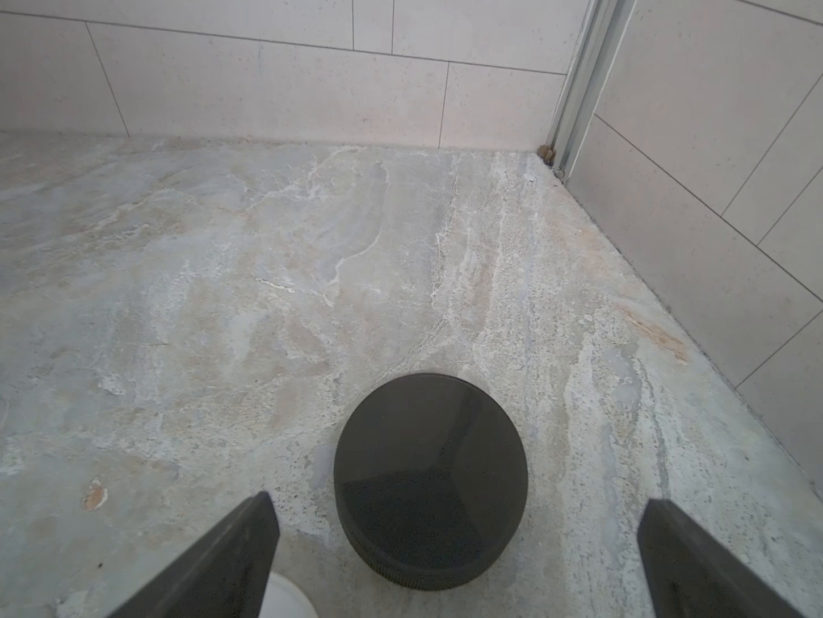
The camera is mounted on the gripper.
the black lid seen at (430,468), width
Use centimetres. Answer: 8.4 centimetres
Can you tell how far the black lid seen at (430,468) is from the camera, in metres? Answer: 0.168 metres
